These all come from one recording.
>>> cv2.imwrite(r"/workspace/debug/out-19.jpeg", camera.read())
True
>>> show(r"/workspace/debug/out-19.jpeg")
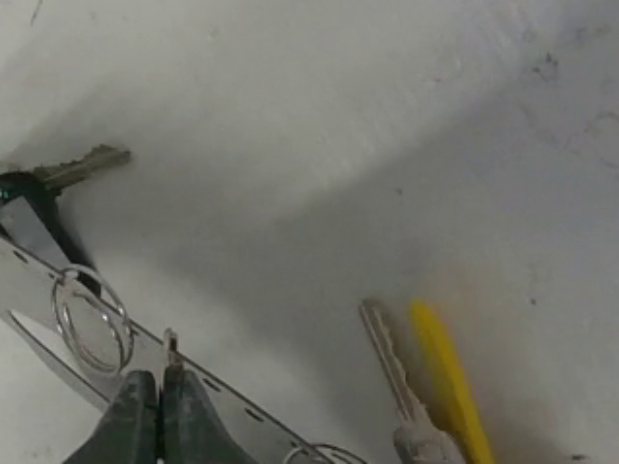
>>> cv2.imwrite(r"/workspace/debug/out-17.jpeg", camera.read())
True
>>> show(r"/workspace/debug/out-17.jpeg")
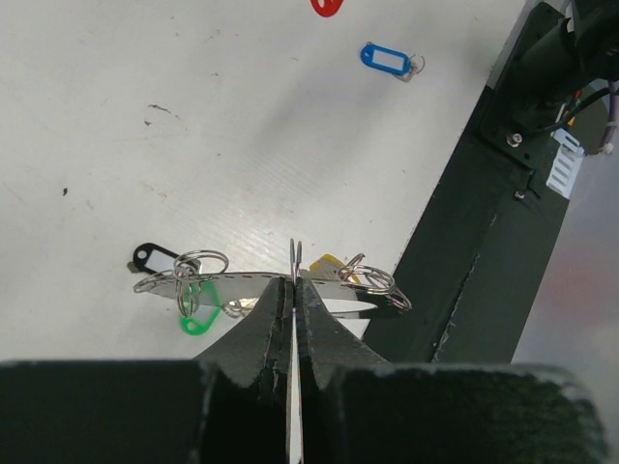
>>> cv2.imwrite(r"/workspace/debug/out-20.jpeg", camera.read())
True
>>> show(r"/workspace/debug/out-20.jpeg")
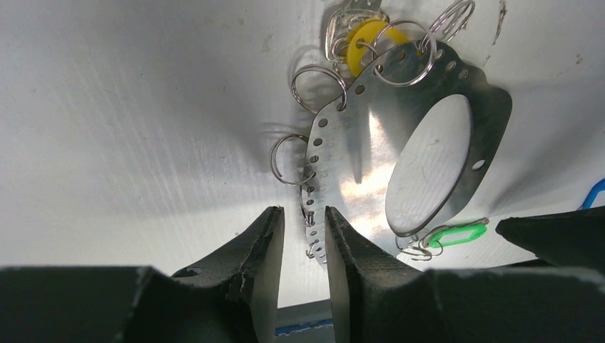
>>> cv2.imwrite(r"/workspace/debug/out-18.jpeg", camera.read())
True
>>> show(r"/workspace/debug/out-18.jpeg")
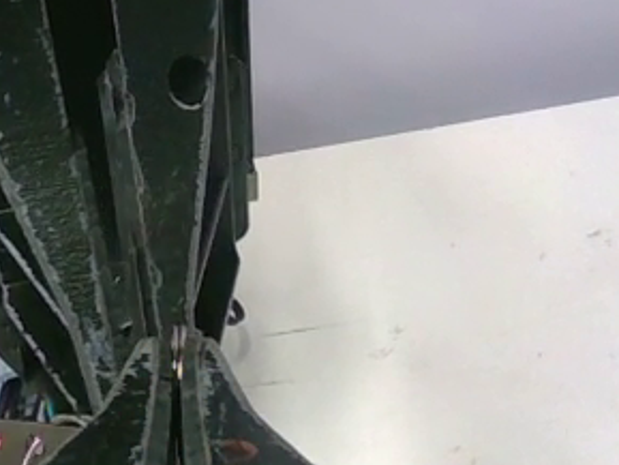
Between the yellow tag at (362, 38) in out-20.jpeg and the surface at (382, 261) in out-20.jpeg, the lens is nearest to the surface at (382, 261) in out-20.jpeg.
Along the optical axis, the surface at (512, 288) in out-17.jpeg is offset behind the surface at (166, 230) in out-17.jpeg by 67 millimeters.
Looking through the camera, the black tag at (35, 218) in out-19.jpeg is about 239 millimeters away.
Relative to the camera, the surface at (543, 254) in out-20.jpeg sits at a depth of 201 millimeters.
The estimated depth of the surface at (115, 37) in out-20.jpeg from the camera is 98 millimeters.
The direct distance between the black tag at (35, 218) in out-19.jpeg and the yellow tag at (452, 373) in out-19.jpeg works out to 126 millimeters.
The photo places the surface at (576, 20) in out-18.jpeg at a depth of 764 millimeters.
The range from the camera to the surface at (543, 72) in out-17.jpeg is 395 millimeters.
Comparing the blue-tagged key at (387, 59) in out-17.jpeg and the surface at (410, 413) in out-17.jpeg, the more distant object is the blue-tagged key at (387, 59) in out-17.jpeg.
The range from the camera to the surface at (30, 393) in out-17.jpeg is 32 millimeters.
